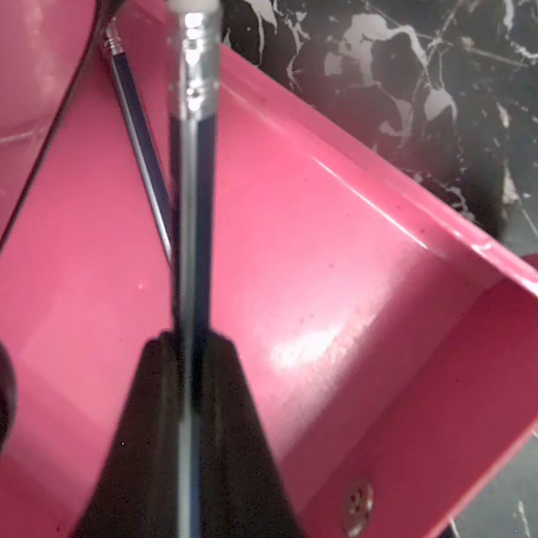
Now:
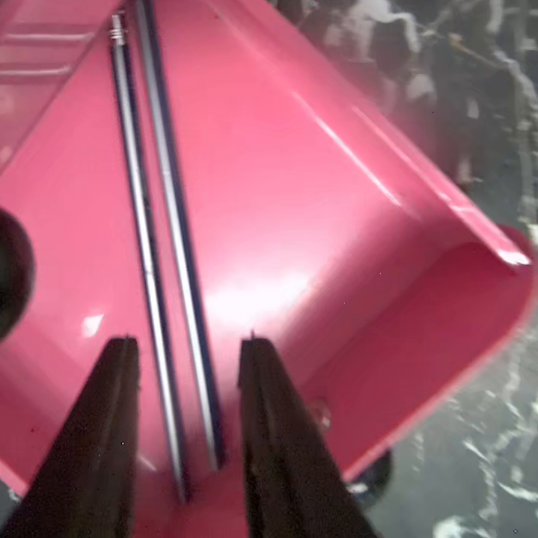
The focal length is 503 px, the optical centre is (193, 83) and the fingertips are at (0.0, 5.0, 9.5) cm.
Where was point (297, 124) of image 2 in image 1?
[296, 170]
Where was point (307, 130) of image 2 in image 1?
[308, 175]
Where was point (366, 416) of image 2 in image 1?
[415, 496]
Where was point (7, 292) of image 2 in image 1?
out of view
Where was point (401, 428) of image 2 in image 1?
[458, 507]
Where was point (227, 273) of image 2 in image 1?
[247, 338]
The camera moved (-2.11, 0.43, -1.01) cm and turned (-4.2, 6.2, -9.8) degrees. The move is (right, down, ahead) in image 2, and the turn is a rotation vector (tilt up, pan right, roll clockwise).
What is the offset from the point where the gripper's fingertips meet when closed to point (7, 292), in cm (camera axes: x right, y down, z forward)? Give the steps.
Same point in image 1: out of view, so can't triangulate
Depth by eye ≈ 10.5 cm
Right of the camera ≈ -3.9 cm
Down from the camera ≈ 4.1 cm
From the fingertips = (right, down, depth) - fingertips = (-3.9, 4.1, 10.5) - (0.0, 5.0, 9.5) = (-3.9, -0.9, 1.0) cm
Between the fingers? maybe
